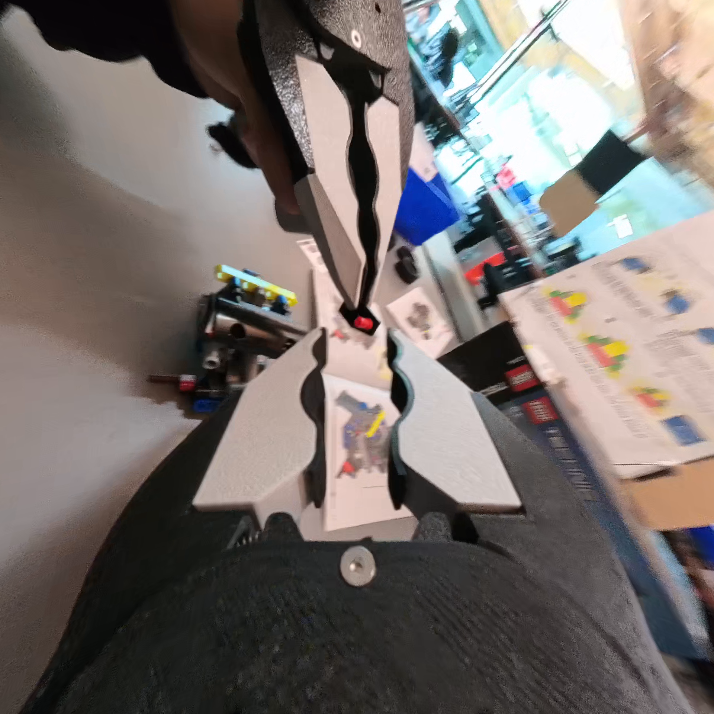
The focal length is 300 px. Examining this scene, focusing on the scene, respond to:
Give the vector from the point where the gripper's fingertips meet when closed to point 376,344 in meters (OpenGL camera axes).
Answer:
(0.023, 0.000, -0.189)

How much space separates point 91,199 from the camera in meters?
0.210

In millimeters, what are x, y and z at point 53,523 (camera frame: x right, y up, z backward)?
(-135, -74, -133)

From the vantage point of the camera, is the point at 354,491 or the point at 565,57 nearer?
the point at 354,491

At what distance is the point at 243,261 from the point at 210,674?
0.288 metres

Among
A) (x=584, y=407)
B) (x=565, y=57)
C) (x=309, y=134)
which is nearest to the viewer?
(x=309, y=134)

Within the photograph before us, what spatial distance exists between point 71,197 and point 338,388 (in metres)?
0.231

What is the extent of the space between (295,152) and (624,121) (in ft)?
22.752

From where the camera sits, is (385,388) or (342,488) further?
(385,388)

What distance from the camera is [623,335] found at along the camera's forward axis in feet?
1.290

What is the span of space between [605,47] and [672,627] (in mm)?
6770

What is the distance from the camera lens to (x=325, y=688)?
0.125 ft

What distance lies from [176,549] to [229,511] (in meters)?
0.010

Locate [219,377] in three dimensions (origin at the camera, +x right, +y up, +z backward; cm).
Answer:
(-8.9, -1.3, -19.3)

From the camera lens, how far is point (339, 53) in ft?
0.422

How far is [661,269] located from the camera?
1.348 ft

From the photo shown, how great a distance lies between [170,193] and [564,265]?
2538 mm

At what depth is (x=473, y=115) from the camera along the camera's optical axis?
142.13 inches

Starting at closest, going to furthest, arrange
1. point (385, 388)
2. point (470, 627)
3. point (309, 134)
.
1. point (470, 627)
2. point (309, 134)
3. point (385, 388)

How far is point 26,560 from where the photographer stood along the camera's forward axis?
12.4 cm

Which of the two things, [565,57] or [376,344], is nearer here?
[376,344]

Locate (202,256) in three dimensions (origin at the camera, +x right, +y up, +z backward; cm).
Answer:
(-13.0, 8.5, -25.3)

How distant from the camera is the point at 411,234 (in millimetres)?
594

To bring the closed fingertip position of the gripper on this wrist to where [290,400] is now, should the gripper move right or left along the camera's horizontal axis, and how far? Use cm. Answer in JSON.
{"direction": "left", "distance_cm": 2.0}

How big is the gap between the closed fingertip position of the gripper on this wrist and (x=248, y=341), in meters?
0.063

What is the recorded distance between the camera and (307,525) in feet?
0.682

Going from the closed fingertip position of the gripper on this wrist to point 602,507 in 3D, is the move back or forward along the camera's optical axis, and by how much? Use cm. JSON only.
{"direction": "forward", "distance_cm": 7.3}
